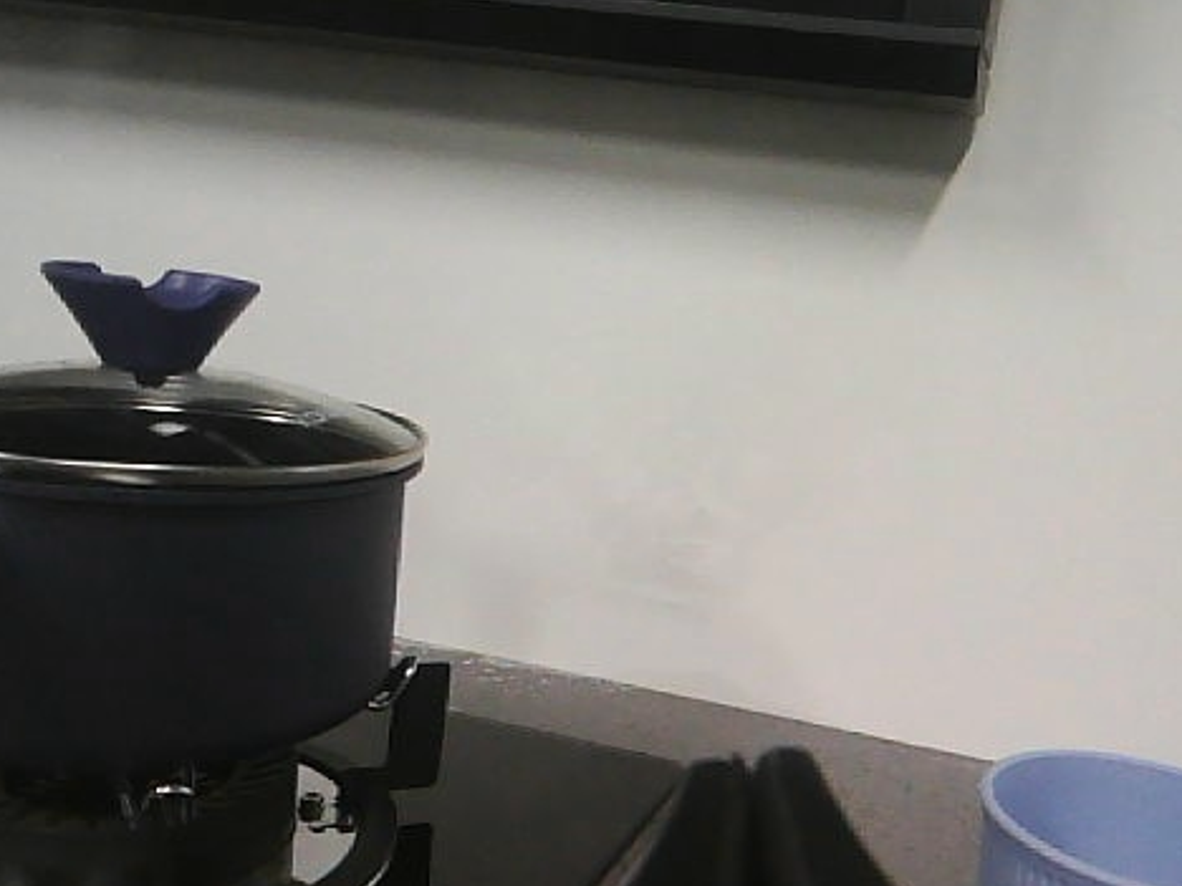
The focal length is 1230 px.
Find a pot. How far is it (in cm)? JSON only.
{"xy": [173, 536], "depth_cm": 33.0}
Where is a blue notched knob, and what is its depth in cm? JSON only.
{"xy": [155, 334], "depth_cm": 38.4}
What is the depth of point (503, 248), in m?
0.642
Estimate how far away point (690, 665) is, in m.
0.657
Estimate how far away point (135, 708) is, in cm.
33.6
